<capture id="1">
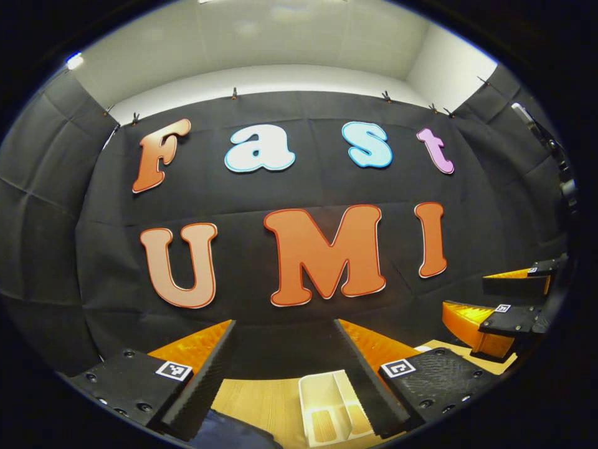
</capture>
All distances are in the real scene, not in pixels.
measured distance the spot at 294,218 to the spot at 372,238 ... 25.6 centimeters
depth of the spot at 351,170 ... 65.0 centimeters
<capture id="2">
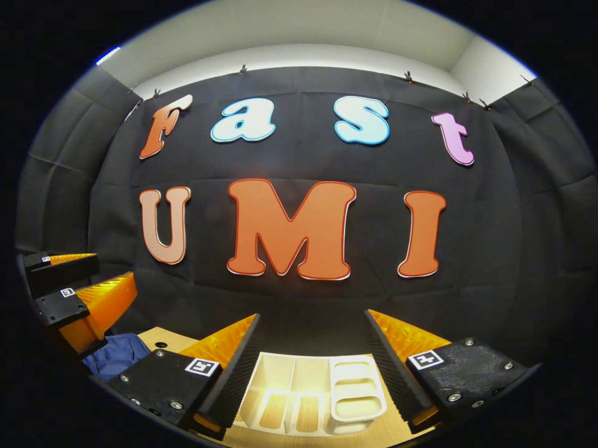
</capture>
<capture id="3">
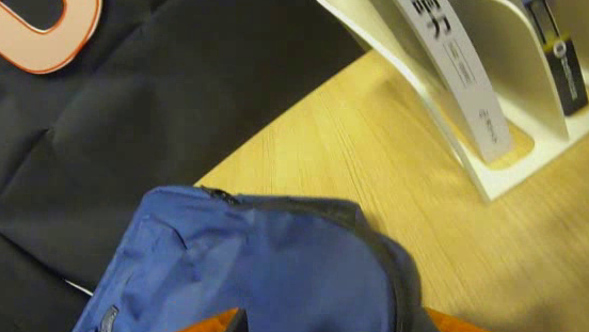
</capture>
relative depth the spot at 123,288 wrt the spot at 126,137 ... -29.2 centimeters
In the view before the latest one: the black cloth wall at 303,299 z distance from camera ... 56.5 centimeters
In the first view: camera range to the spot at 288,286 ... 56.0 centimeters
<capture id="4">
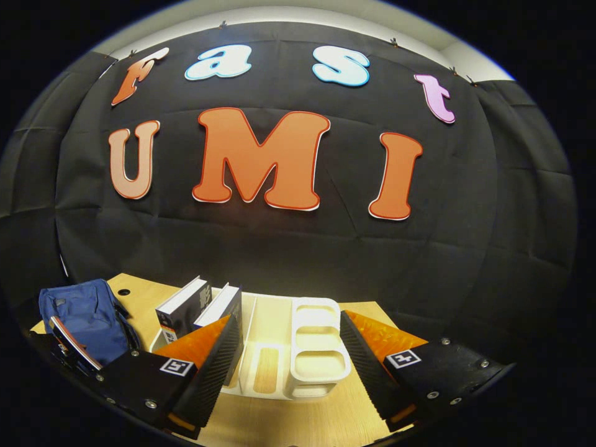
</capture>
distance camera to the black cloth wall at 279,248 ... 58.4 centimeters
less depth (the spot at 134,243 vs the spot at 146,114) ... The spot at 146,114
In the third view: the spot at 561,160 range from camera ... 22.7 centimeters
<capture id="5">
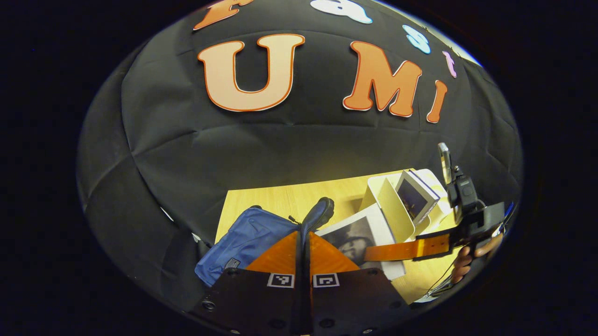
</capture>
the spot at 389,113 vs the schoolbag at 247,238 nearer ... The schoolbag at 247,238
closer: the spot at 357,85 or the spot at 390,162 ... The spot at 357,85
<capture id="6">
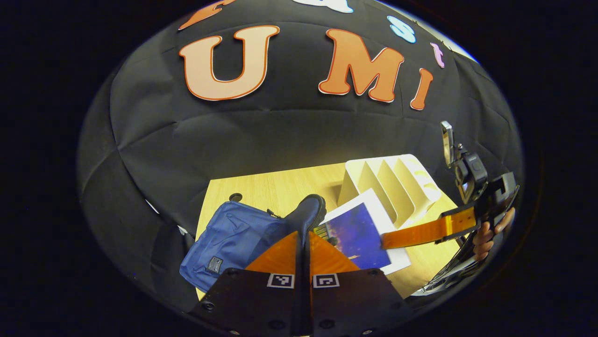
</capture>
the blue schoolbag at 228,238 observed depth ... 32.7 centimeters
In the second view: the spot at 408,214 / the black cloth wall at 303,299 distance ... 43.1 centimeters
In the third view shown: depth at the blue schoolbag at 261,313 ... 23.3 centimeters
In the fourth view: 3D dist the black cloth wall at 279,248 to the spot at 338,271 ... 21.2 centimeters
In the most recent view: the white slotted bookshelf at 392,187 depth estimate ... 46.0 centimeters
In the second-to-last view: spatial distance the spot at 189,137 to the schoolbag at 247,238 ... 45.3 centimeters
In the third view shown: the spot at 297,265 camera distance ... 24.5 centimeters
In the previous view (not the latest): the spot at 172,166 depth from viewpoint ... 44.9 centimeters
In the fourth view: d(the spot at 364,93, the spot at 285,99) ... 25.7 centimeters
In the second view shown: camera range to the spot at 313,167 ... 57.9 centimeters
